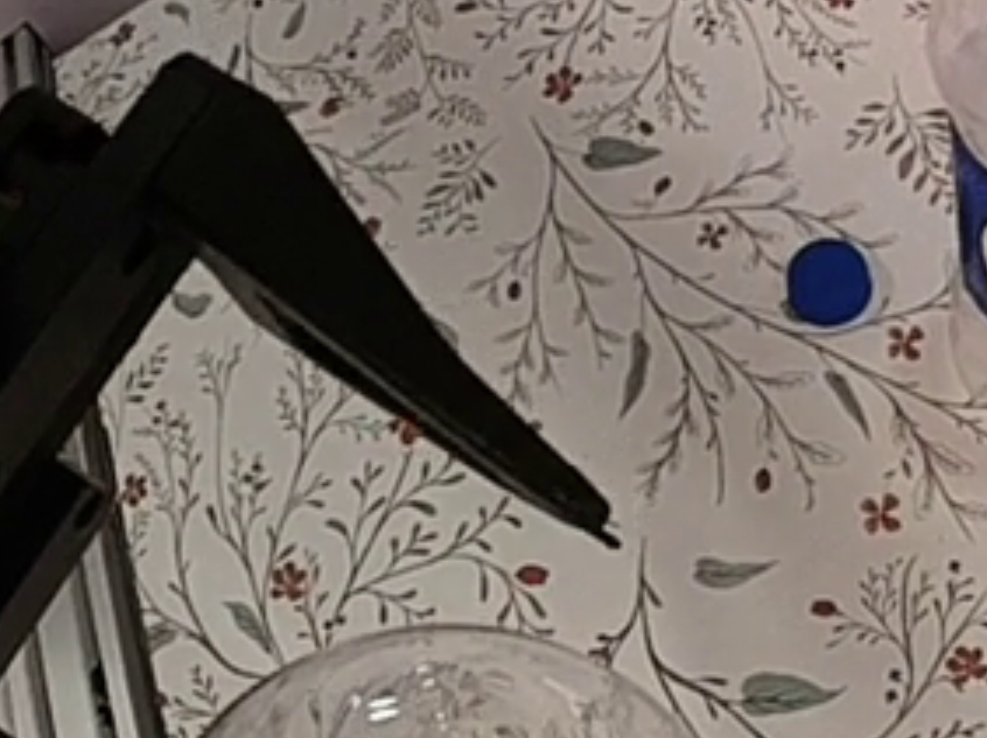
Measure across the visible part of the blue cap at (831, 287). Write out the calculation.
True size: about 3.1 cm
Edge pixels: (831, 239), (831, 327)
Size in pixels = 327 - 239 = 88 px
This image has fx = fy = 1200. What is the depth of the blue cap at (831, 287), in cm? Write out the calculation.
Distance = focal length * true size / size in pixels = 1200 * 3.1 / 88 = 42.3 cm
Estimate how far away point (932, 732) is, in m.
0.318
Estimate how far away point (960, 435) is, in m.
0.362
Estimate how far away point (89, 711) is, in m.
0.440
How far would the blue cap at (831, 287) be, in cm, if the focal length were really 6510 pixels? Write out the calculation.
Distance = focal length * true size / size in pixels = 6510 * 3.1 / 88 = 229.3 cm
